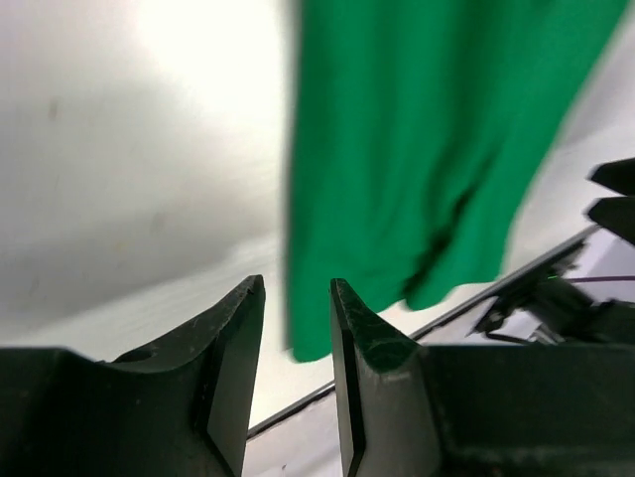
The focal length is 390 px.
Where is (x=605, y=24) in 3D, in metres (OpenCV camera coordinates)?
(0.157, -0.116, 0.205)

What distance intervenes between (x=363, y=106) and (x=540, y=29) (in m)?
0.098

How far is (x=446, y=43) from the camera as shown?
0.149 m

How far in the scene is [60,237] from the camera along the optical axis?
11.1 centimetres

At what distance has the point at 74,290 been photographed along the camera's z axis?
12.5 cm

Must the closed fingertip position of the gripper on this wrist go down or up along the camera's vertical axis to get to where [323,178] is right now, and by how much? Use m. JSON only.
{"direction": "up", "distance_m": 0.042}

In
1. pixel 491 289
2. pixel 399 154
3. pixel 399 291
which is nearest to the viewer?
pixel 399 154

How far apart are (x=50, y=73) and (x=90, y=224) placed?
43mm

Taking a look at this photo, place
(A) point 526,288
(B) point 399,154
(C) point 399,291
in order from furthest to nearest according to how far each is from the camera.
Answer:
(A) point 526,288 → (C) point 399,291 → (B) point 399,154

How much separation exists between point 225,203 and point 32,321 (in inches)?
2.85

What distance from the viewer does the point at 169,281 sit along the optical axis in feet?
0.478

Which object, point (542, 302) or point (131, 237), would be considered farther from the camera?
point (542, 302)

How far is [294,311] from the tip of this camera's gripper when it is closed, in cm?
5.5

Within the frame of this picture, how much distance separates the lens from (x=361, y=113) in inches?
5.60

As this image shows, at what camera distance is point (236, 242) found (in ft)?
0.502

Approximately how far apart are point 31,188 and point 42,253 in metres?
0.022

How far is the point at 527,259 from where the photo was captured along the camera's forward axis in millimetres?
420

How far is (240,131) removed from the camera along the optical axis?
12.3 centimetres

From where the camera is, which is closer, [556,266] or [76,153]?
[76,153]

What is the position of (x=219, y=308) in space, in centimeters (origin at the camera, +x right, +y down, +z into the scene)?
(-2.5, 1.9, 10.9)

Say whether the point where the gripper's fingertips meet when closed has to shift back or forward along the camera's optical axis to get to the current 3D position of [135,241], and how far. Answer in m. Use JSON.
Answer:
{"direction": "back", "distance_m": 0.023}

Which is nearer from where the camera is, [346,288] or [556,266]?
[346,288]

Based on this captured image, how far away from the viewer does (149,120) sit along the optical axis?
105mm

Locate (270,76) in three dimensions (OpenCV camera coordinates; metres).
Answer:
(-0.012, -0.050, 0.117)

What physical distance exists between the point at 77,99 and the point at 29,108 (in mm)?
10

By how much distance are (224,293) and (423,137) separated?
0.113 metres

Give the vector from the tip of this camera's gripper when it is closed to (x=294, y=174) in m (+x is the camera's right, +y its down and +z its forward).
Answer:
(-0.001, -0.042, -0.003)
